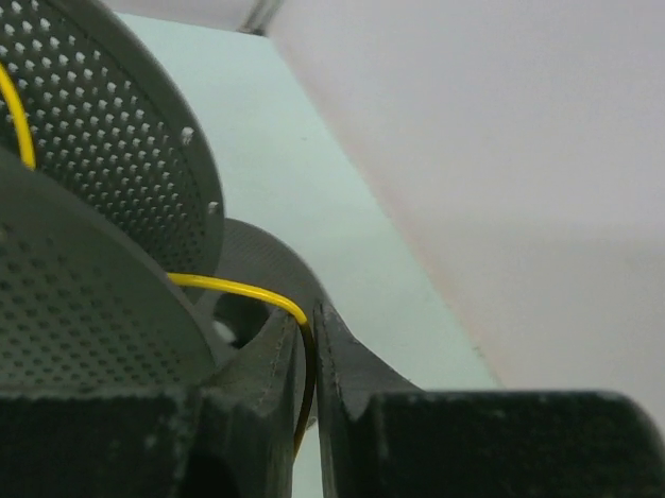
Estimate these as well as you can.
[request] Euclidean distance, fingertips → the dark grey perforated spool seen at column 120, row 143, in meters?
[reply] 0.076
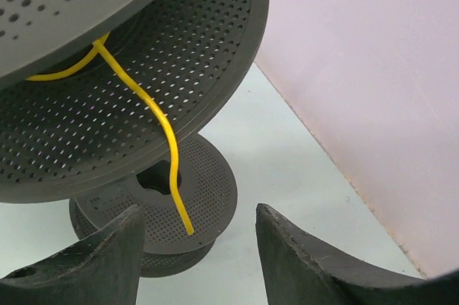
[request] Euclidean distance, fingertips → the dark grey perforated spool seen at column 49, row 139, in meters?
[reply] 0.070
